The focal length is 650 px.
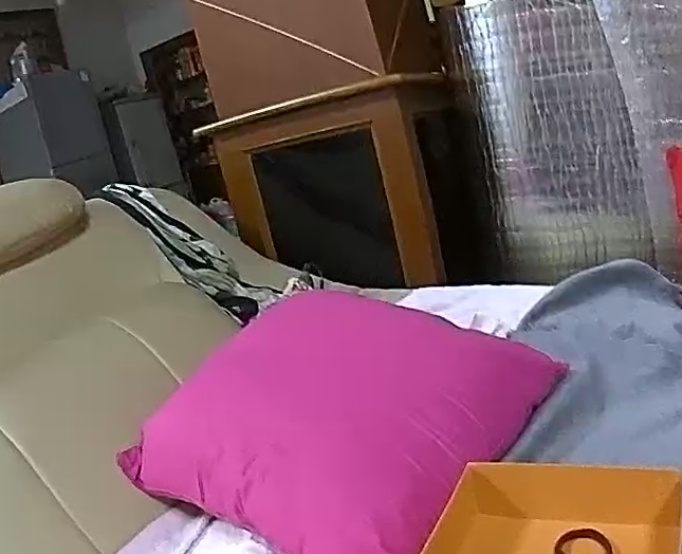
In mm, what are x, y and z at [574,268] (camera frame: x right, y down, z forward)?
(489, -34, 1306)

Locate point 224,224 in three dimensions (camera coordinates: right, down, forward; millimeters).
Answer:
(-249, -117, 1393)

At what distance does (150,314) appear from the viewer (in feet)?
2.97

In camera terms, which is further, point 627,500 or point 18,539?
point 18,539

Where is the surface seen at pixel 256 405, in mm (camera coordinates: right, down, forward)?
(-84, 127, 633)

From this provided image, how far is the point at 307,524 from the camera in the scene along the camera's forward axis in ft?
1.70

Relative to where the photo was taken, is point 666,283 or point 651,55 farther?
point 651,55

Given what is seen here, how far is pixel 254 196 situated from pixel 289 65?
0.927ft

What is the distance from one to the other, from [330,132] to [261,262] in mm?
277

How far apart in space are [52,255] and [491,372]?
0.65 meters

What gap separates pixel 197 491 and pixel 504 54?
3.287 feet

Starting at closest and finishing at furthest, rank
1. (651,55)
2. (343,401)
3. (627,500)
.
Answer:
(627,500)
(343,401)
(651,55)

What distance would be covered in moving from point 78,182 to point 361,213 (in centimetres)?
368.2

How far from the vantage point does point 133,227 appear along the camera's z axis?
1.09 m

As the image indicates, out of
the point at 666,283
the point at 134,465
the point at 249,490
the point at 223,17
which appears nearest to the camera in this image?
the point at 249,490

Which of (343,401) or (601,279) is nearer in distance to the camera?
(343,401)

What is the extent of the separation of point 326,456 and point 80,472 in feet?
0.97

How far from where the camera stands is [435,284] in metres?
1.21

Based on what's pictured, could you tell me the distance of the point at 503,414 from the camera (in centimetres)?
64.4

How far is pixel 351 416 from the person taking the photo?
0.61m

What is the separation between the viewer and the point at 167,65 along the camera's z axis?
5.35 metres

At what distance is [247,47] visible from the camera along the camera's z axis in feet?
4.01

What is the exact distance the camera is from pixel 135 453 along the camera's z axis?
27.43 inches
